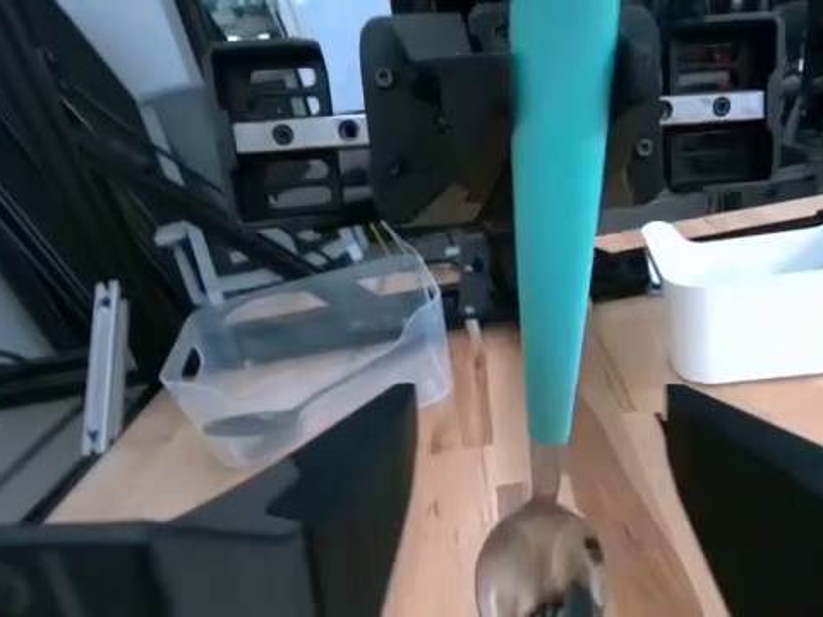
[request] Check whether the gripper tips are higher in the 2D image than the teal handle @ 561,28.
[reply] No.
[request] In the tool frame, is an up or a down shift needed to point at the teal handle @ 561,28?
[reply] You'd move up.
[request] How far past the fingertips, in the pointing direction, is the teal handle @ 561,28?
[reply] That'd be 7 mm.
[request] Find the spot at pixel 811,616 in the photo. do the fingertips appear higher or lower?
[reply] In the photo, the fingertips appear higher than the spot at pixel 811,616.
